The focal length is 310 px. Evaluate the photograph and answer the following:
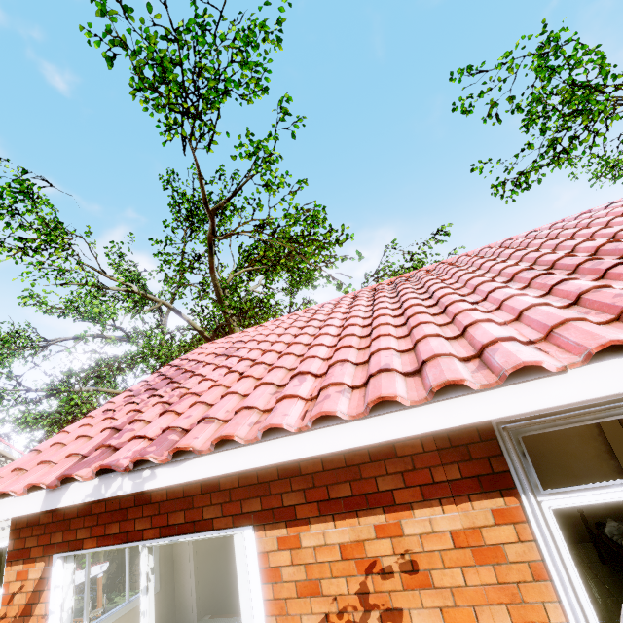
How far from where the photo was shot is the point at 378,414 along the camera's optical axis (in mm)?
2486

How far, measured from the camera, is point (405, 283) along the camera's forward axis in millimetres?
6539

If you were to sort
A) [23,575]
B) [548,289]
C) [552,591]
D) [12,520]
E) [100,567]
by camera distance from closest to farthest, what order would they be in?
[552,591]
[548,289]
[23,575]
[12,520]
[100,567]

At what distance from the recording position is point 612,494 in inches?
92.7

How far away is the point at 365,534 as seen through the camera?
284cm

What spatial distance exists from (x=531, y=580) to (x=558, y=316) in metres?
2.04

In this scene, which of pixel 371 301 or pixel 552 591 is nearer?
pixel 552 591

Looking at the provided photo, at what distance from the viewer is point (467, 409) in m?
2.27

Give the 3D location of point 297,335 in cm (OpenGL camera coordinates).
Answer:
(-26, -44, -572)

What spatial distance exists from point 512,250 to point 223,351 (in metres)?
6.06

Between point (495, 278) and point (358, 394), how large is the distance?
3.29 m

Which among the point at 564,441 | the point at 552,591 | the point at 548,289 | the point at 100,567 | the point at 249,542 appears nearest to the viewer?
the point at 552,591

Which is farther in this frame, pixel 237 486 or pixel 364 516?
pixel 237 486

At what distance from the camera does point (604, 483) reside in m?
2.39

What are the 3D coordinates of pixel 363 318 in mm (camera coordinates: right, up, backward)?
(902, -126, -5395)

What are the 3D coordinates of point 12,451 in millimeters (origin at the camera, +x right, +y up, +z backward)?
(-10368, -4838, -10789)

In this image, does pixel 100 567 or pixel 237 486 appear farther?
pixel 100 567

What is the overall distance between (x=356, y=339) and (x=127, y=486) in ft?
10.1

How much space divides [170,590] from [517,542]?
22.8 ft

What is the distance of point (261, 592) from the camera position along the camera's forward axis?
303 cm

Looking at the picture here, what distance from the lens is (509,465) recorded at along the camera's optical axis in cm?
258

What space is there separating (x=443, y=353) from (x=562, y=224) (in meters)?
5.99

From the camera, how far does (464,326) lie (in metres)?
3.19
